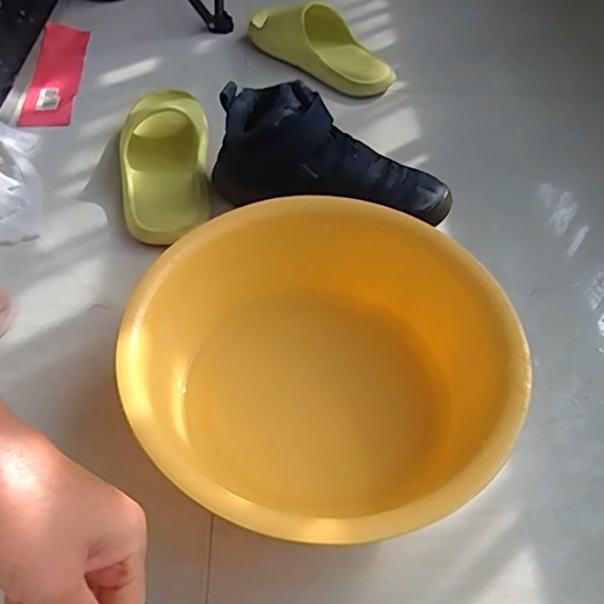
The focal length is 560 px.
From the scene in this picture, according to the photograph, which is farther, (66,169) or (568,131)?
(568,131)

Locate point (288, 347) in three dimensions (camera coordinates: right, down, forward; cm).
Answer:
(-1.3, 4.3, 53.3)

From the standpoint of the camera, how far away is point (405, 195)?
0.627 m

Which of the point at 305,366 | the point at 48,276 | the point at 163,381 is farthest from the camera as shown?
the point at 48,276

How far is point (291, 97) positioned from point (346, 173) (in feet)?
0.326

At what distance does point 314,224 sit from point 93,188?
0.320 metres

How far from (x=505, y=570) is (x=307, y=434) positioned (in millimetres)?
191

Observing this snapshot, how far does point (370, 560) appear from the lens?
1.436ft

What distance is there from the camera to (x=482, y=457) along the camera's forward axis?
37.6 cm

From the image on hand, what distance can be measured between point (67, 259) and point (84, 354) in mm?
129

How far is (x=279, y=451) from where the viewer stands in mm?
506

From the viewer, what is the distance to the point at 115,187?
0.684 m

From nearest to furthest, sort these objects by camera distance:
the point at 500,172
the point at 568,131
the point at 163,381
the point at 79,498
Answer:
the point at 79,498, the point at 163,381, the point at 568,131, the point at 500,172

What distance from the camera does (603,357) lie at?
1629 mm

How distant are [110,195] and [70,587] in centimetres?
53.1

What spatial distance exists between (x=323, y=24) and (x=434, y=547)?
752 mm

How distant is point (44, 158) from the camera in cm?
73.3

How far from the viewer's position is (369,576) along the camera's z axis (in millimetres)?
430

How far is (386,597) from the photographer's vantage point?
420mm

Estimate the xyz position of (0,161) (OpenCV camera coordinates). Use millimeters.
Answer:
(-367, -171, 687)

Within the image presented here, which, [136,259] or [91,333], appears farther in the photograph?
[136,259]

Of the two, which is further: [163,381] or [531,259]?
[531,259]

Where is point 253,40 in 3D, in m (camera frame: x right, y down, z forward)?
(-0.081, -0.430, 0.930)
